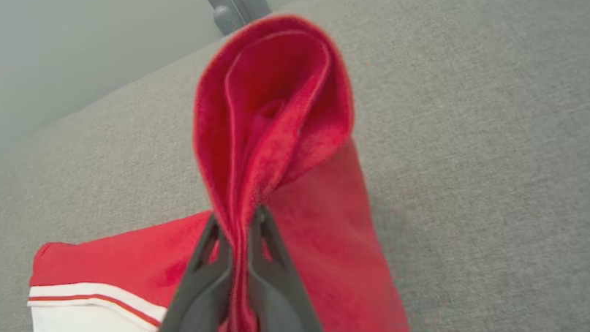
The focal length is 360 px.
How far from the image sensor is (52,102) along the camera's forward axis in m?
0.750

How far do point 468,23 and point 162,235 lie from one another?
0.285 metres

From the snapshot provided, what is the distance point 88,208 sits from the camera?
0.330m

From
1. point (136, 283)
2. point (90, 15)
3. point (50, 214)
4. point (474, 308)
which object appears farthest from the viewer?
point (90, 15)

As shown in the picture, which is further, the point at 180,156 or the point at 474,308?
the point at 180,156

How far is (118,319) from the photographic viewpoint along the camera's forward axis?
25.5 cm

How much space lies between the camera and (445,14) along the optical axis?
0.310 meters

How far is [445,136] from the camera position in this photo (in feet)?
0.826

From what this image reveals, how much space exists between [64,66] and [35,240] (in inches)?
19.72

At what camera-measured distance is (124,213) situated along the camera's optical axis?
0.307 meters

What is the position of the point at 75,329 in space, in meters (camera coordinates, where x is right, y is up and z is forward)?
(-0.180, -0.136, 0.263)

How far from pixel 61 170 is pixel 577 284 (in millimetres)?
454

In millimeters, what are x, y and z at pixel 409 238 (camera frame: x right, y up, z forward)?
(66, -43, 224)

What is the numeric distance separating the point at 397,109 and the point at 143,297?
0.234 m

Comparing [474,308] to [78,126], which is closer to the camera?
[474,308]

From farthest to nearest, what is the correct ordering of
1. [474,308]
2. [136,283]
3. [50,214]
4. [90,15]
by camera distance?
1. [90,15]
2. [50,214]
3. [136,283]
4. [474,308]

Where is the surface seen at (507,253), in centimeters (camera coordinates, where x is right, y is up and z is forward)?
(10.9, -4.6, 20.6)

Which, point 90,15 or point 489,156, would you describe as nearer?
point 489,156

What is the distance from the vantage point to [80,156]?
0.387 metres

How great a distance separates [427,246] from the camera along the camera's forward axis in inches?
8.63

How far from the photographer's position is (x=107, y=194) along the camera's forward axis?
0.330 meters

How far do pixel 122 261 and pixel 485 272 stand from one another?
0.831 feet

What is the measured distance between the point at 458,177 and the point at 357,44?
148 millimetres
